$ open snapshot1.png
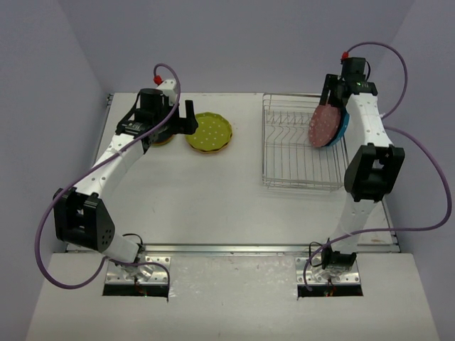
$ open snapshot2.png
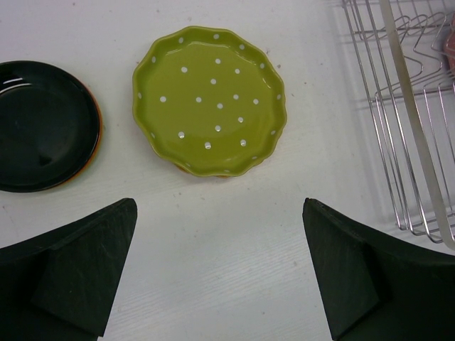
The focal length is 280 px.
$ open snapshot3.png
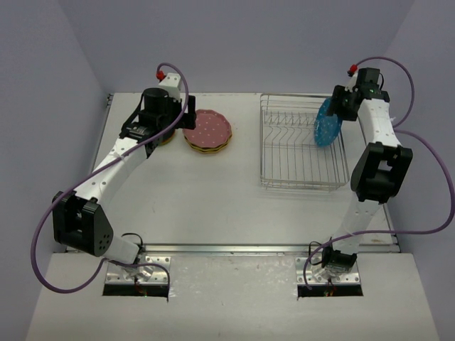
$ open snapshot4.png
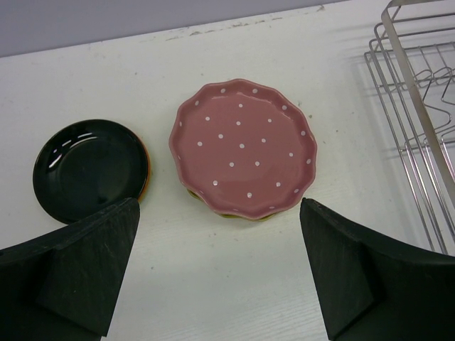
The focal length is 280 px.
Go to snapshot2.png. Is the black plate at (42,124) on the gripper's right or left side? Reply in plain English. For the black plate at (42,124), it's left.
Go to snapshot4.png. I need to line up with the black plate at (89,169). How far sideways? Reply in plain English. 7.3 inches to the left, roughly.
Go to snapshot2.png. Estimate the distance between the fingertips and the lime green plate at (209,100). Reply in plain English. Looks like 8.9 inches.
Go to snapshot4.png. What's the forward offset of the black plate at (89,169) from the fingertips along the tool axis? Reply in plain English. 6.4 inches along the approach axis.
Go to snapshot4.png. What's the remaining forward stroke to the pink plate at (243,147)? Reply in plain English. 6.8 inches.
